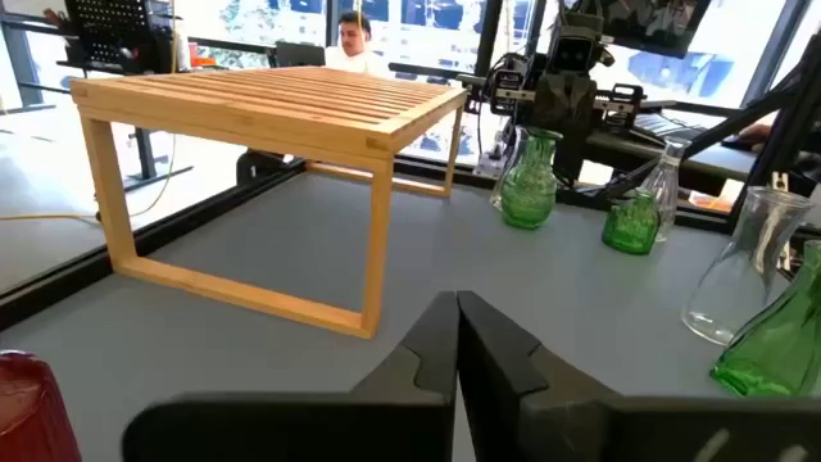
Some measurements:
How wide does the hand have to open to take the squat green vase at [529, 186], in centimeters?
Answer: About 6.8 centimeters
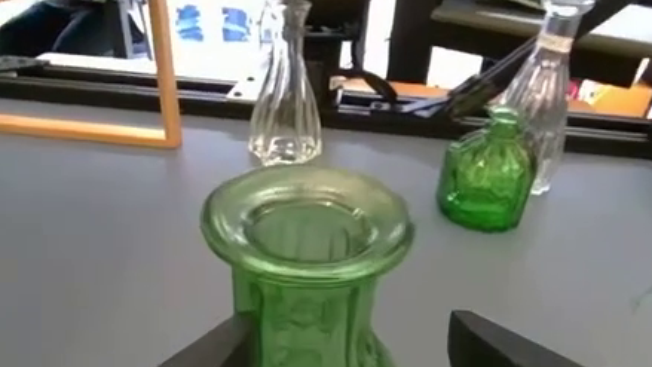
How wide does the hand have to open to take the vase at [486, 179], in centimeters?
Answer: About 6.4 centimeters
